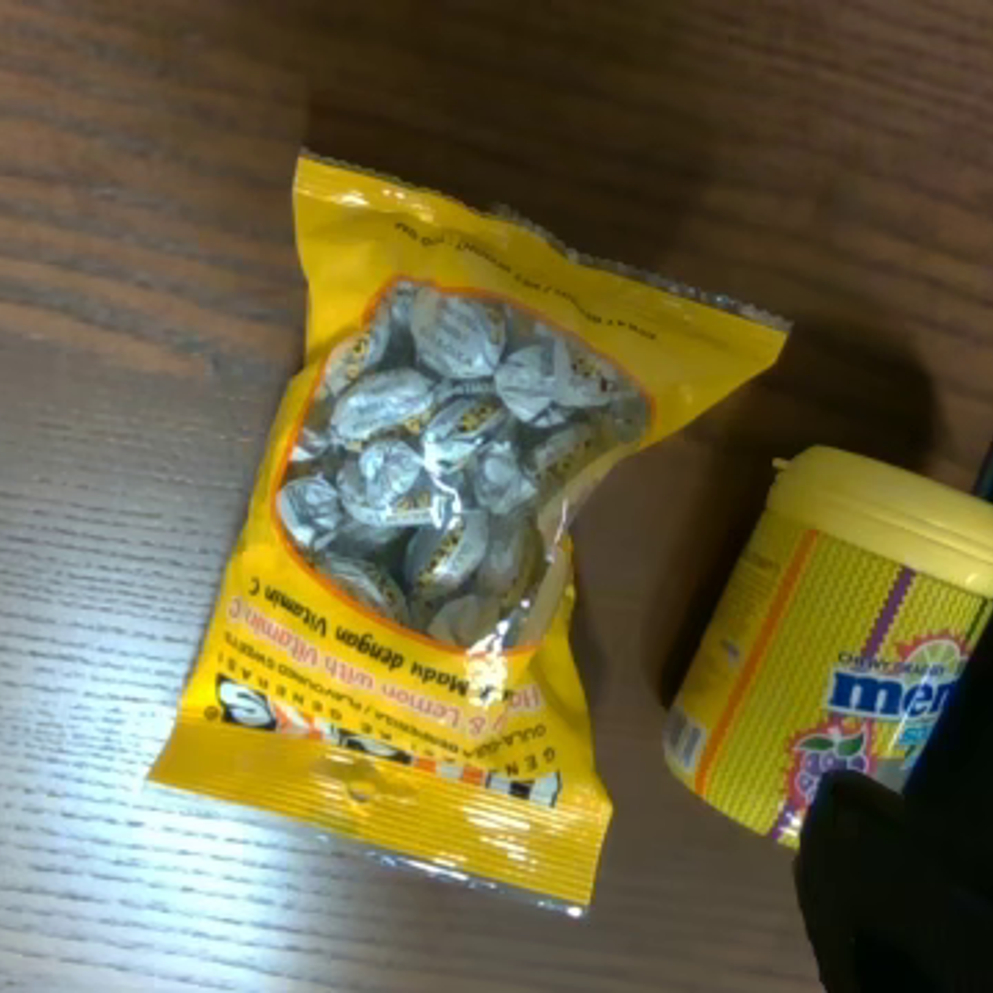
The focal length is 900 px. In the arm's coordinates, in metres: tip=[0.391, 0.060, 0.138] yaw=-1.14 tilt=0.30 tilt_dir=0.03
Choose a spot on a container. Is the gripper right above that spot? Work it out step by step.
Container: at (875, 569)
Going straight down, the gripper lands at: (319, 558)
Gap right in the picture ≈ 0.125 m
Gap up in the picture ≈ 0.000 m
Picture right, in the arm's axes = (cos(yaw), sin(yaw)) = (cos(-1.14), sin(-1.14)) = (0.418, -0.909)
Picture up, in the arm's axes = (-sin(yaw), cos(yaw)) = (0.909, 0.418)
Move = gap right × picture right + gap up × picture up = 0.125 × (0.418, -0.909) + 0.000 × (0.909, 0.418) = (0.052, -0.114) m
New position = tip + move = (0.391, 0.060) + (0.052, -0.114) = (0.443, -0.054) m
Length of the move = √(0.052² + (-0.114)²) = 0.125 m
Lined up (within 0.02 m)? 0.125 ≥ 0.02, so no
